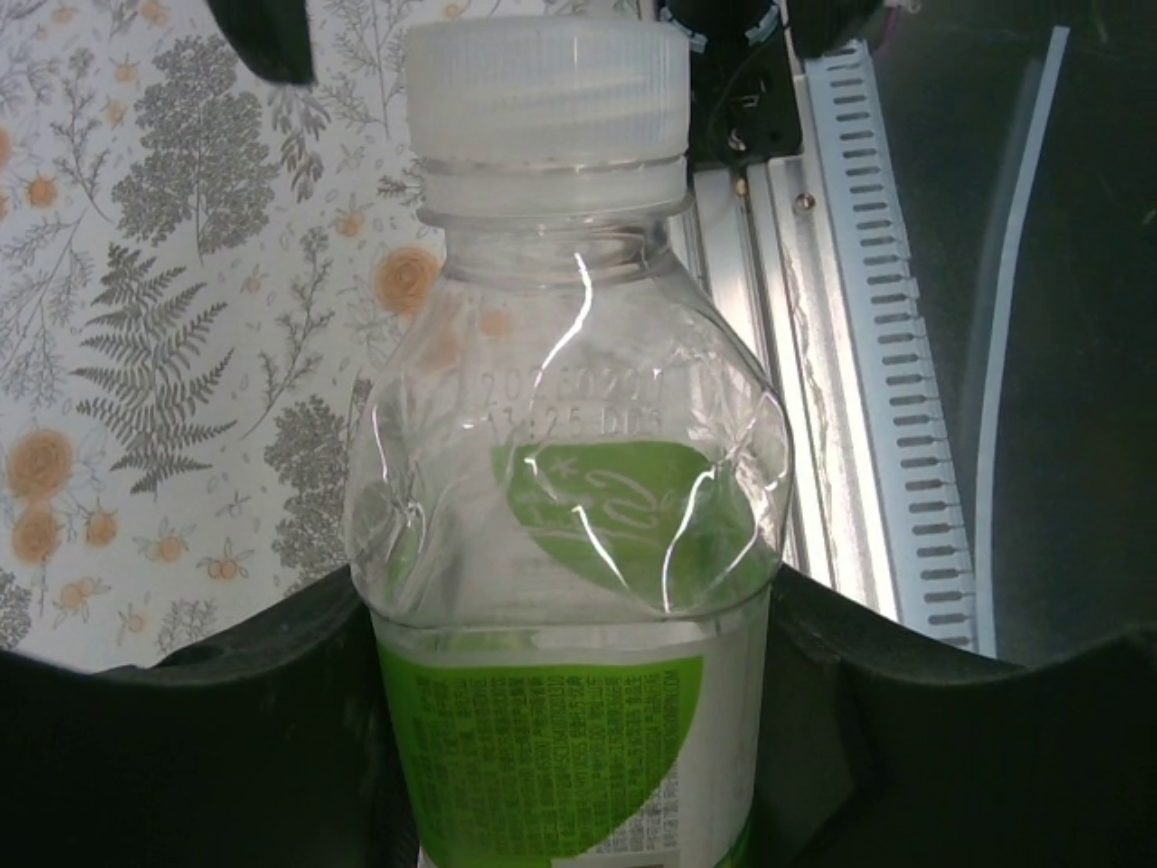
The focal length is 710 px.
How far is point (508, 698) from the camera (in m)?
0.079
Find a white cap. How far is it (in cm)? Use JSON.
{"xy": [552, 116], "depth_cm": 7.0}
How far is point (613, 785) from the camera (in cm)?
8.3
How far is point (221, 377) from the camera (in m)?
0.404
